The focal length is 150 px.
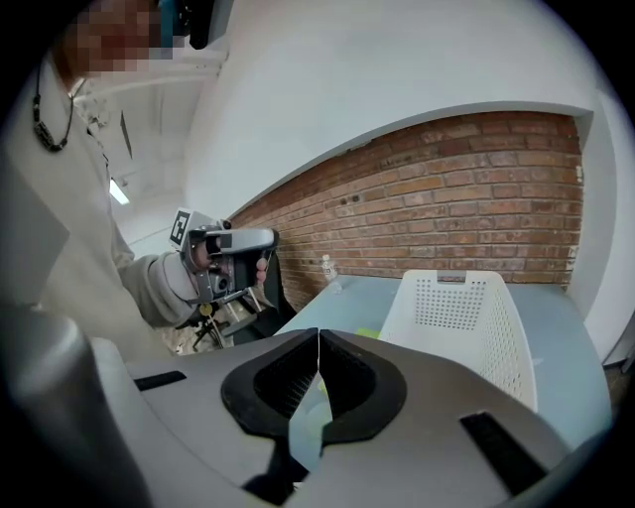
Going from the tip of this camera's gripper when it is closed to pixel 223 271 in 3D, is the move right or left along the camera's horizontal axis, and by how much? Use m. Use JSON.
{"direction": "left", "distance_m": 0.153}

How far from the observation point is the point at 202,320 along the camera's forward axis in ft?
5.414

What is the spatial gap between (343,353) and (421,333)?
0.475 m

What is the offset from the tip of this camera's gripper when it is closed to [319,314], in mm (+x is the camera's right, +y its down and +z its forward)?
(14, 216, 563)

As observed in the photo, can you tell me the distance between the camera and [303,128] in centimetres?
55.8

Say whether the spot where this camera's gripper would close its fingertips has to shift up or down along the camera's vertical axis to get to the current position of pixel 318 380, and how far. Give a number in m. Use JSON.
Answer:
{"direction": "down", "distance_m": 0.309}

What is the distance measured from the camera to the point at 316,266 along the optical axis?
43.60 inches

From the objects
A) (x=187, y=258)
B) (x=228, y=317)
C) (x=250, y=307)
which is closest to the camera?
(x=187, y=258)

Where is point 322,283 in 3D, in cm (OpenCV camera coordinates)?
(3.5, 21.0, 113.9)

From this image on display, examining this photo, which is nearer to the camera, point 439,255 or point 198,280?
point 198,280

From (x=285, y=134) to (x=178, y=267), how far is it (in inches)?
30.12

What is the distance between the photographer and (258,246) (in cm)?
19.0

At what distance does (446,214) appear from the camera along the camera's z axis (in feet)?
1.589

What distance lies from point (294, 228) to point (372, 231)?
0.583 meters

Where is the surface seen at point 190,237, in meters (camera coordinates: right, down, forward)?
(-0.192, -0.028, 0.186)

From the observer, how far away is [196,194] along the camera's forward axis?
2.035 m

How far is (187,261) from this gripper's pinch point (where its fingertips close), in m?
0.208

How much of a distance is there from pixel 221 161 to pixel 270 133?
2.556ft

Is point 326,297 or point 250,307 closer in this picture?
point 326,297

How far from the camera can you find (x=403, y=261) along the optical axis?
687 mm

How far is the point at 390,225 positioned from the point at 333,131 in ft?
1.566

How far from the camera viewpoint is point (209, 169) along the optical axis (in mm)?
1334

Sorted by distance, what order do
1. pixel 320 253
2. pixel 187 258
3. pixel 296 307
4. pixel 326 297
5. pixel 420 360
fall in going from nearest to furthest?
pixel 420 360 → pixel 187 258 → pixel 326 297 → pixel 320 253 → pixel 296 307

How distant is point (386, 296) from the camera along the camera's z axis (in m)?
0.641

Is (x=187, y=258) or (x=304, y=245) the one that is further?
(x=304, y=245)

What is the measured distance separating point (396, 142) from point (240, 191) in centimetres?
112.6

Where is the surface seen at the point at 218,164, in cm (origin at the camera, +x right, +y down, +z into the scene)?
(-95.9, -88.5, 115.9)
